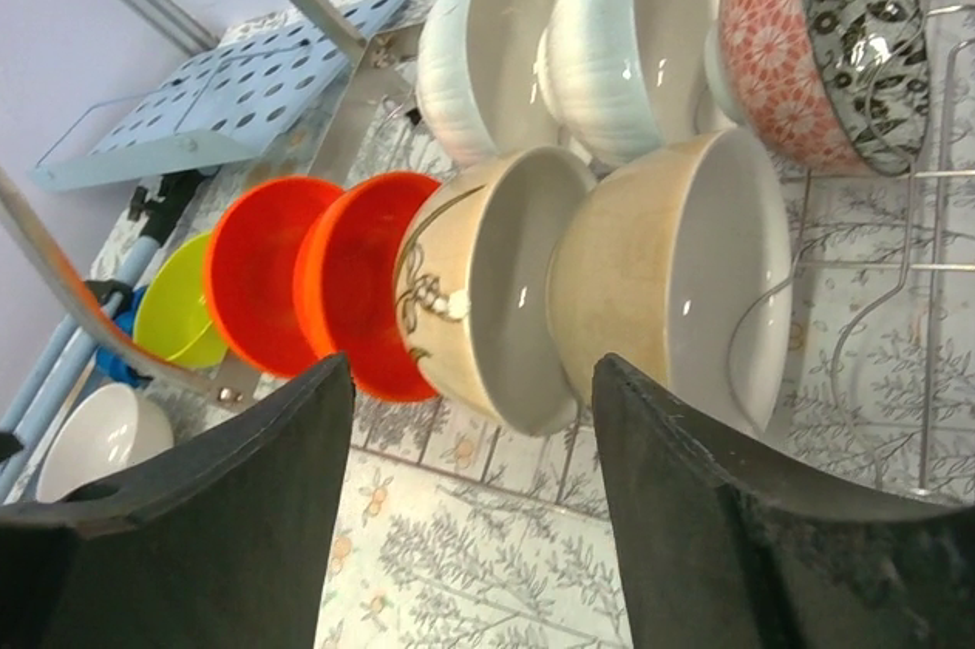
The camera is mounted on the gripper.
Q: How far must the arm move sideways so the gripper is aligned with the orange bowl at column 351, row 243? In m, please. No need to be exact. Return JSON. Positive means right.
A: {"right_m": -0.06}
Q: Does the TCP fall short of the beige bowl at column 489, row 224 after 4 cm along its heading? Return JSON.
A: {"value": true}
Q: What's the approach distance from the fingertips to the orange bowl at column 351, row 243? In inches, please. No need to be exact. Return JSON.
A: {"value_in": 5}
